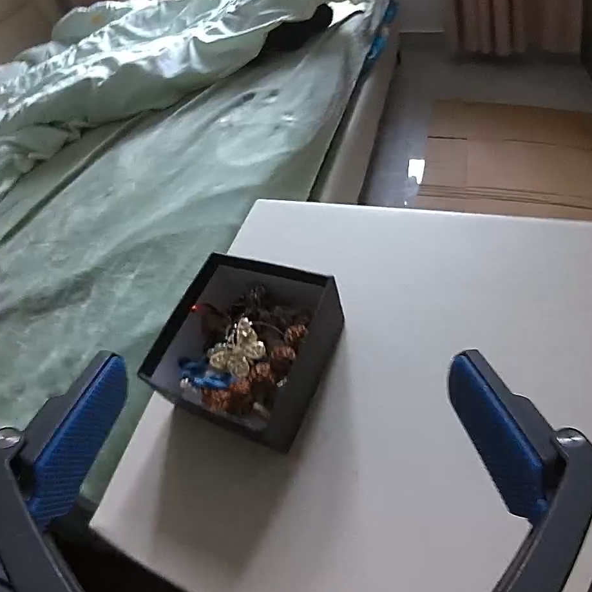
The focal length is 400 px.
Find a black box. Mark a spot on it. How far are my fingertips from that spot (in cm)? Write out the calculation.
Where the fingertips would meet: pixel (289, 352), depth ≈ 12.9 cm
Black box: pixel (224, 277), depth ≈ 32.1 cm
Ahead = object depth - fingertip depth = 32.1 - 12.9 = 19.2 cm
Right of the fingertips ≈ -5.1 cm
Down from the fingertips ≈ -0.8 cm
Total distance = sqrt(ahead^2 + right^2 + down^2) = sqrt(19.2^2 + (-5.1)^2 + (-0.8)^2) = 19.9 cm
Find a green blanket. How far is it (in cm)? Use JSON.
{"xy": [92, 248], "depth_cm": 46.0}
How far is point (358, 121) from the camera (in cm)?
85.2
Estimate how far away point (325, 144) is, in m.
0.649
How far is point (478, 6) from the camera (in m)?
1.204
